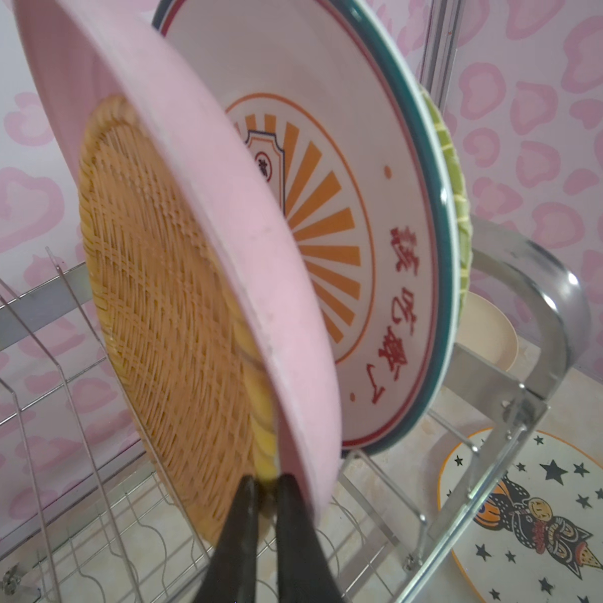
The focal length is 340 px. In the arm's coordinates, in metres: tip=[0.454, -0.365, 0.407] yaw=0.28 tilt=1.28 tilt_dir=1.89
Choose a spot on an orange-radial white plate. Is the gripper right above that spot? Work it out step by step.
Orange-radial white plate: pixel (369, 209)
Going straight down, the gripper lands at: (261, 496)
Gap right in the picture ≈ 0.039 m
Gap up in the picture ≈ 0.060 m
Picture right, in the arm's axes = (cos(yaw), sin(yaw)) = (cos(0.28), sin(0.28)) = (0.961, 0.276)
Picture up, in the arm's axes = (-sin(yaw), cos(yaw)) = (-0.276, 0.961)
Move = gap right × picture right + gap up × picture up = 0.039 × (0.961, 0.276) + 0.060 × (-0.276, 0.961) = (0.021, 0.068) m
Goal = tip + move = (0.454, -0.365) + (0.021, 0.068) = (0.475, -0.297) m
Length of the move = √(0.021² + 0.068²) = 0.071 m
Lined up (within 0.02 m)? 0.071 ≥ 0.02, so no
